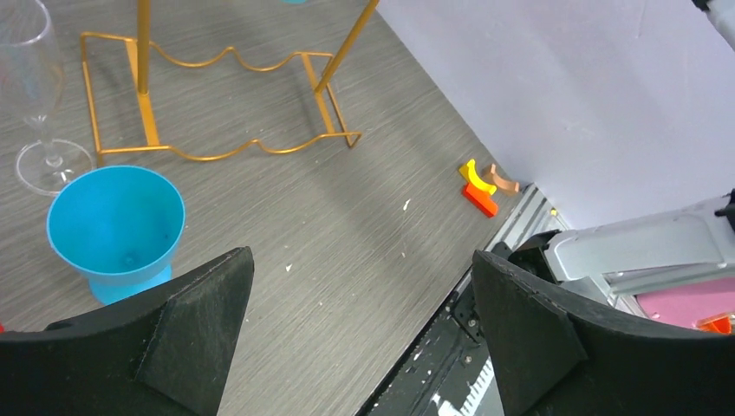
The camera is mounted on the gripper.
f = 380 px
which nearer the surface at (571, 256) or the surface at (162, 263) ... The surface at (162, 263).
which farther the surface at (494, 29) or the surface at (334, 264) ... The surface at (494, 29).
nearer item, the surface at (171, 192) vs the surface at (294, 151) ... The surface at (171, 192).
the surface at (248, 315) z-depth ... 0.438 m.
